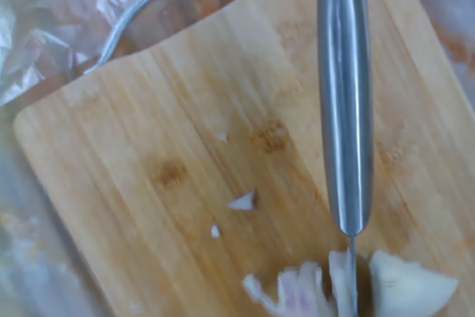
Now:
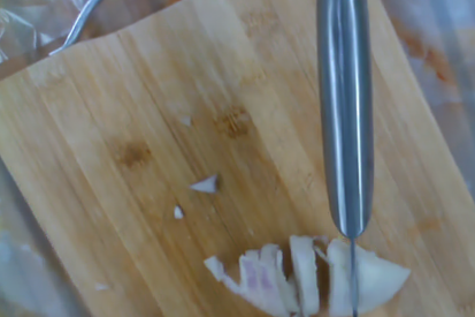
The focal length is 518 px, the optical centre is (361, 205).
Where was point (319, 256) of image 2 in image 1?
[362, 273]
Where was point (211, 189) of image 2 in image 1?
[248, 207]
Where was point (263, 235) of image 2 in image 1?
[302, 253]
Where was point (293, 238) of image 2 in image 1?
[332, 253]
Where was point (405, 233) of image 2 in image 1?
[452, 249]
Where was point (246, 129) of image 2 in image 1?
[283, 144]
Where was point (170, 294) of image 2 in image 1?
[207, 316]
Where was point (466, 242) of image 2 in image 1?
out of view
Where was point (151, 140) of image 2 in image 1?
[186, 156]
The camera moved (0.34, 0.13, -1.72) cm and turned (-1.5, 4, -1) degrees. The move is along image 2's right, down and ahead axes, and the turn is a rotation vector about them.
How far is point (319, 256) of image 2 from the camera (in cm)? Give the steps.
Same point in image 1: (362, 273)
Lens distortion: small
Corrected for the turn = (362, 273) rotated by (1.5, -4, 1) degrees = (325, 259)
Disparity in x = 325 - 319 = 6 px, too small to triangulate
Depth: about 31.3 cm
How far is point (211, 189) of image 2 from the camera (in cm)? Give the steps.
Same point in image 1: (248, 207)
Lens distortion: small
Corrected for the turn = (248, 207) rotated by (1.5, -4, 1) degrees = (210, 191)
Disparity in y = 191 - 189 = 2 px, too small to triangulate
Depth: about 30.9 cm
